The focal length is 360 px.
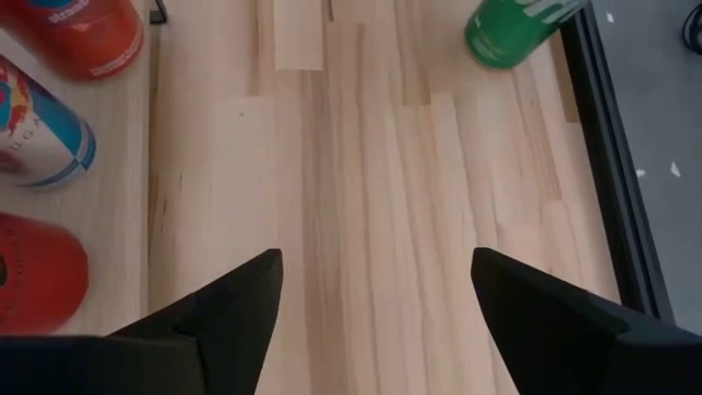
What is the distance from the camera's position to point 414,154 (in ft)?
1.010

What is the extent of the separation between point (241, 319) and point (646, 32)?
2.123 m

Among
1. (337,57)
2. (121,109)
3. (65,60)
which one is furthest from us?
(337,57)

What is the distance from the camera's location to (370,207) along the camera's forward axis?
29.0cm

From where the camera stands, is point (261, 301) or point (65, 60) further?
point (65, 60)

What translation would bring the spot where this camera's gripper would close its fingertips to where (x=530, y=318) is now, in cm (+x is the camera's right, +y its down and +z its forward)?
(3.0, 0.8, -3.1)

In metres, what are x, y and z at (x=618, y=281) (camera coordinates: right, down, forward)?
(0.240, 0.073, 0.314)

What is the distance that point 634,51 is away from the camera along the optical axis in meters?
1.510

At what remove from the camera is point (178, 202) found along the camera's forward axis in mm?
264

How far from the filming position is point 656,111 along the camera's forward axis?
4.760 feet

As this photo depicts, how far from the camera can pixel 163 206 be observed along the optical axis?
10.30 inches

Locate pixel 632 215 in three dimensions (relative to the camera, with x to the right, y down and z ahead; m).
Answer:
(0.252, 0.014, 0.313)

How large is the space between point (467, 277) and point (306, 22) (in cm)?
26.2

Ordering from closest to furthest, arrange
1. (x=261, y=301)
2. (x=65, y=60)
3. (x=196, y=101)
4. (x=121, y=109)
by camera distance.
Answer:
(x=261, y=301)
(x=65, y=60)
(x=121, y=109)
(x=196, y=101)

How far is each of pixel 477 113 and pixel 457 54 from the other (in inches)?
2.46

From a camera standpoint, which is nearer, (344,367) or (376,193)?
(344,367)

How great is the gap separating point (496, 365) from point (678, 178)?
1631 mm

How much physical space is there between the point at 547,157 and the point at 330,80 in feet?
0.700

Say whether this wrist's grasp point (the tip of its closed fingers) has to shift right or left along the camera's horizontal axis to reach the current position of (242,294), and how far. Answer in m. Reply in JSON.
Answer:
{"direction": "left", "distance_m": 0.033}

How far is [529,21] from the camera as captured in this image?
285 mm

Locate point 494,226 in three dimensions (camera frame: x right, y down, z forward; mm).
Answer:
(125, 23, 306)

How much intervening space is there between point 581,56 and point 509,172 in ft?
0.485

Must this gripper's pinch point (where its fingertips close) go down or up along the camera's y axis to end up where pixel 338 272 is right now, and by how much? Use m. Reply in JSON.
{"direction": "down", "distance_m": 0.038}

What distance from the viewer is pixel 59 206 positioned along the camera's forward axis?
209 millimetres

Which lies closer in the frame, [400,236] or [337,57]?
[400,236]

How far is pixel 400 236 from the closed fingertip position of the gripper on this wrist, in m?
0.183

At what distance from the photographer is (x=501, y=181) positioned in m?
0.317
